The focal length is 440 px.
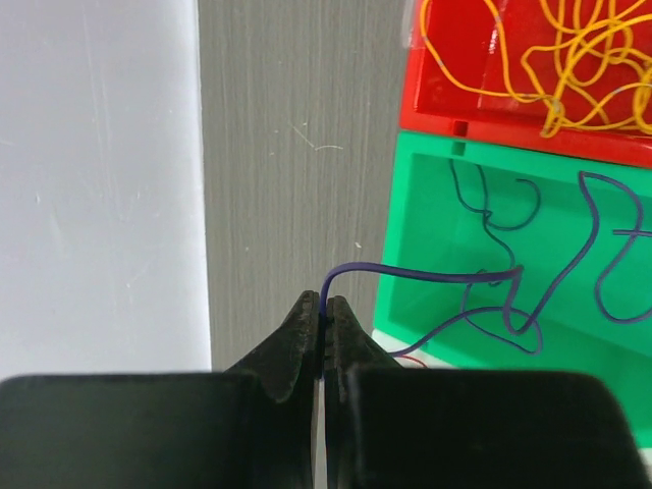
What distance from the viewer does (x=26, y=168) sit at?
0.376m

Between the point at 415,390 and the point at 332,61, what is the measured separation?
0.343 m

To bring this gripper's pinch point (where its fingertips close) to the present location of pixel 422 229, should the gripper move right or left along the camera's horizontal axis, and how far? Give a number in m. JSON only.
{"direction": "right", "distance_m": 0.059}

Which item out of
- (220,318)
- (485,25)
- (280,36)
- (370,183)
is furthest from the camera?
(220,318)

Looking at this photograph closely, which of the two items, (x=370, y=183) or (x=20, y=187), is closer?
(x=370, y=183)

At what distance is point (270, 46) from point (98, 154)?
19.1cm

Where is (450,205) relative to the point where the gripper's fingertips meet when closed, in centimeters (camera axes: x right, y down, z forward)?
(8.1, -4.4, 13.1)

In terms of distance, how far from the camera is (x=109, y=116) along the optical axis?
16.33 inches

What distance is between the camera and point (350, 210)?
364 mm

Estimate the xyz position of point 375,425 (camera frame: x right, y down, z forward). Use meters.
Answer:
(0.004, 0.013, 0.032)

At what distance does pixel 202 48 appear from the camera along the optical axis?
0.435 m

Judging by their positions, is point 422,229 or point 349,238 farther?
point 349,238

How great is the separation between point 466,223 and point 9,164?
0.369 m

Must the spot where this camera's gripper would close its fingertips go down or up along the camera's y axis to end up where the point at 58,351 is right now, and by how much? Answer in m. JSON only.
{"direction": "down", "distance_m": 0.088}

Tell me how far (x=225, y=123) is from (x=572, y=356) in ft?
1.174

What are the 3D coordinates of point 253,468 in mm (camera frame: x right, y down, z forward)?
(-7, 21, 42)

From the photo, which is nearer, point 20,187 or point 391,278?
point 391,278

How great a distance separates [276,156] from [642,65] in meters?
0.276

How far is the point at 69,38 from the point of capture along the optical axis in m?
0.374

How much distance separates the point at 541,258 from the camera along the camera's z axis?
27.3 centimetres

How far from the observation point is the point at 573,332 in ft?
0.869

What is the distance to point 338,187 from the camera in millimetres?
366

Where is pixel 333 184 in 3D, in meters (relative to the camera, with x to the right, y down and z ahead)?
(0.006, -0.050, 0.370)

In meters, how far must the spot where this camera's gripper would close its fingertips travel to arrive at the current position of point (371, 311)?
0.233

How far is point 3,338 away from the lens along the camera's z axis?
1.293 ft

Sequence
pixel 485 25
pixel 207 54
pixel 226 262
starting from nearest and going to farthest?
pixel 485 25 < pixel 207 54 < pixel 226 262

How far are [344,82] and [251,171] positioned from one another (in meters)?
0.139
